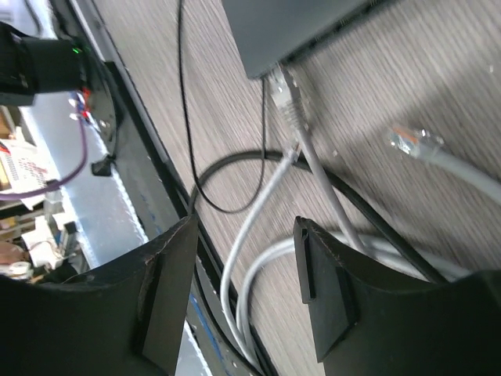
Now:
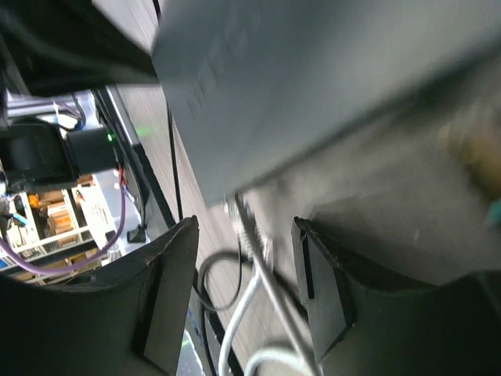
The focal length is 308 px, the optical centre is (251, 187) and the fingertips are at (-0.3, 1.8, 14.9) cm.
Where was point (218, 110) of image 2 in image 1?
out of view
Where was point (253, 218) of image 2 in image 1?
[298, 90]
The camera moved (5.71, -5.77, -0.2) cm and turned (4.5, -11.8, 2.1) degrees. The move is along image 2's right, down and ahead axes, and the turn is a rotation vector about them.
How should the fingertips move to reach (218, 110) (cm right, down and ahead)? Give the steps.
Same point in image 1: out of view, so can't triangulate
Depth ~ 13.4 cm
Right of the camera = (x - centre x) * depth / focal length = (218 - 251) * 13.4 / 308 = -1.4 cm
Down from the camera = (y - centre y) * depth / focal length = (110 - 187) * 13.4 / 308 = -3.3 cm
Offset = (right, down, depth) - fingertips = (-1.4, -3.3, 13.4) - (-0.3, 1.8, 14.9) = (-1.1, -5.1, -1.5) cm
Would the fingertips close on that exact spot? no
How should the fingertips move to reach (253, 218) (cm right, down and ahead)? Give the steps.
Same point in image 1: (298, 90)
Lens distortion: small
With the camera's turn undone = (298, 90) rotated by (-4.5, 11.8, -2.1) degrees = (361, 109)
Parallax in y = 109 - 218 = -109 px
Pixels from centre = 109 - 187 = -78 px
Depth = (focal length * move down - pixels from centre * move ahead) / parallax = (308 * (-5.77) - (-78) * (-0.2)) / (-109) = (-1777.16 - 15.6) / (-109) = -1792.76 / (-109) = 16.4 cm
Right of the camera = (x - centre x) * depth / focal length = (253 - 251) * 16.4 / 308 = 0.1 cm
Down from the camera = (y - centre y) * depth / focal length = (218 - 187) * 16.4 / 308 = 1.7 cm
Offset = (right, down, depth) - fingertips = (0.1, 1.7, 16.4) - (-0.3, 1.8, 14.9) = (0.4, -0.1, 1.5) cm
Would the fingertips close on that exact spot? maybe
